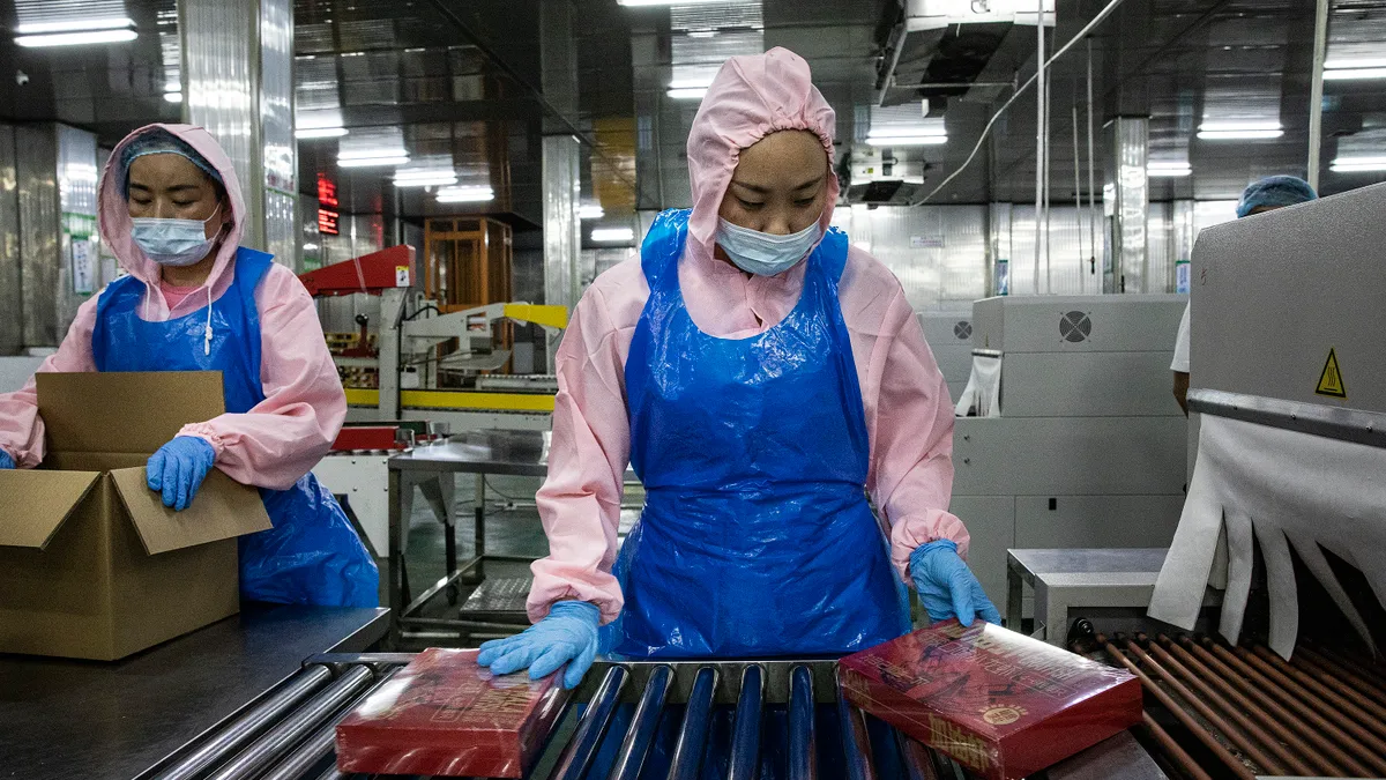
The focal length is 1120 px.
Query: In the real world, how long is the red packaged box located at x=991, y=696? In m, please.
Result: Looks like 0.31 m.
Query: Say which is more distant from the camera: the blue face mask located at x=765, y=247 or the blue nitrile glove located at x=549, y=644.
Result: The blue face mask sits farther back.
Query: depth from camera for the red packaged box located at x=991, y=696
In m, please.
Result: The depth is 1.13 m.
